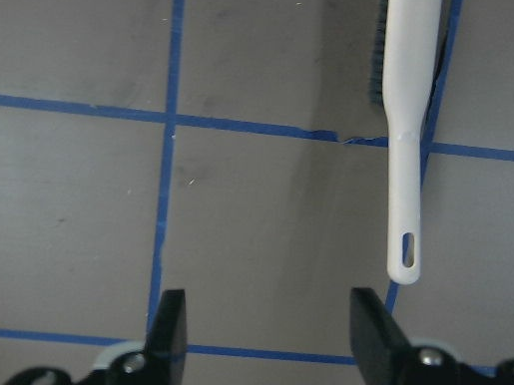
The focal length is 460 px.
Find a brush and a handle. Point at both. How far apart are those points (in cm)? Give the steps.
Brush: at (403, 60), depth ≈ 35.7 cm
Handle: at (403, 265), depth ≈ 37.2 cm
Offset across the image ≈ 16.3 cm
Depth offset = 37.2 − 35.7 = 1.5 cm
Distance = √(offset across the image² + depth offset²) = √(16.3² + 1.5²) = 16.4 cm
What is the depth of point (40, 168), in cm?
42.1
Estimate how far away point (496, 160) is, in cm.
43.2
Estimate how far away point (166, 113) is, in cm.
41.2
